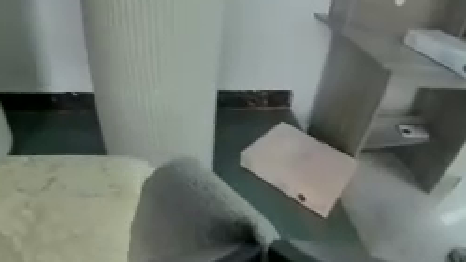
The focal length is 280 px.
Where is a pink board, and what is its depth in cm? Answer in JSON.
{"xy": [298, 163], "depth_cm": 92.7}
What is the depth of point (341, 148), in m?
1.085
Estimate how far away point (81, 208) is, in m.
0.248
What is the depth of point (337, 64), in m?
1.112
